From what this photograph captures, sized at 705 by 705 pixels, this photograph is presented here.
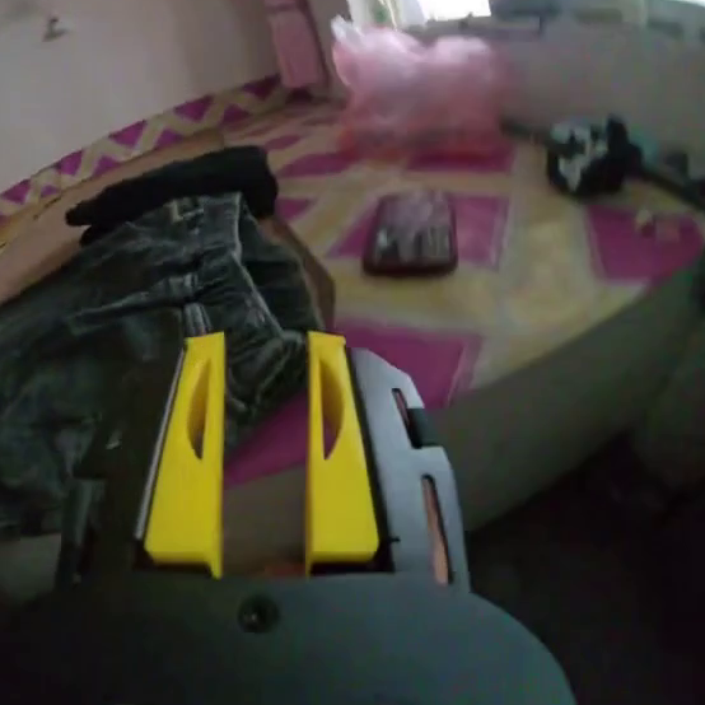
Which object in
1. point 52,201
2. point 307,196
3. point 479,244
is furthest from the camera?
point 52,201

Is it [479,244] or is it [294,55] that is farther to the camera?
[294,55]

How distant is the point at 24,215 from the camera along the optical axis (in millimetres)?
1199

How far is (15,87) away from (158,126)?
2.968 ft

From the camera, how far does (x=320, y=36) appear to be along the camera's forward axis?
4.479ft

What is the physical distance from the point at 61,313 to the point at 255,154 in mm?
438

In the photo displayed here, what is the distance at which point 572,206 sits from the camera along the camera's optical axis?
472 millimetres

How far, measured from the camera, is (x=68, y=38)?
1.034 meters

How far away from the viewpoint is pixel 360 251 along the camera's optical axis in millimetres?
442

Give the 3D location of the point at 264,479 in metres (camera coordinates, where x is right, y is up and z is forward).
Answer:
(-0.062, -0.093, 0.248)

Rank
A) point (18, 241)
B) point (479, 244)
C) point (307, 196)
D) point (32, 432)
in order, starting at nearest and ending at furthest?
point (32, 432), point (479, 244), point (307, 196), point (18, 241)

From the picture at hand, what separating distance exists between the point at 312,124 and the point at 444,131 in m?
0.657

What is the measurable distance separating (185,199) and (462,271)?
18.37 inches

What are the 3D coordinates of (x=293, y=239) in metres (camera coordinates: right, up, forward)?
(-0.079, 0.156, 0.481)

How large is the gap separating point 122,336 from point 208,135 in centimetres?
163.6

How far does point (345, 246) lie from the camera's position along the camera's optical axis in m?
0.454

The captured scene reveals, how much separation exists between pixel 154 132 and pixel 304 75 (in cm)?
90.1

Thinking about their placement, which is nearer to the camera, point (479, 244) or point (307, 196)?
point (479, 244)

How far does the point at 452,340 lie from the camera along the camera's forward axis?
32.0 centimetres

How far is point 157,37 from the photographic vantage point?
1.276m

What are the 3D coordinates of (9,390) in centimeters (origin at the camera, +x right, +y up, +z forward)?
(-40.2, -5.1, 29.9)

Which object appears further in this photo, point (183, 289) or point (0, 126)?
point (0, 126)

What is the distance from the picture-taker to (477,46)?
593 millimetres
